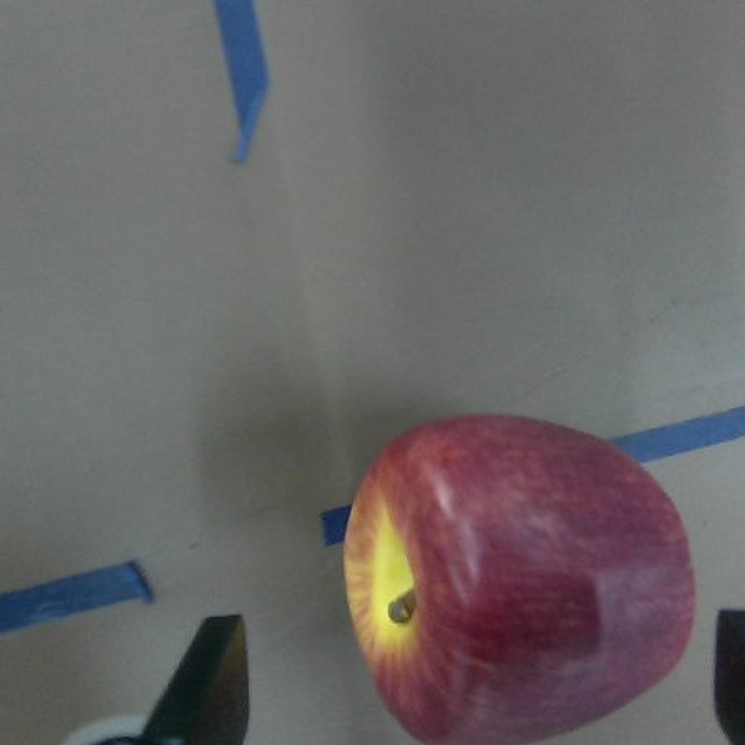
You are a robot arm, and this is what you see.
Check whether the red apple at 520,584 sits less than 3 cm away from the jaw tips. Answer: Yes.
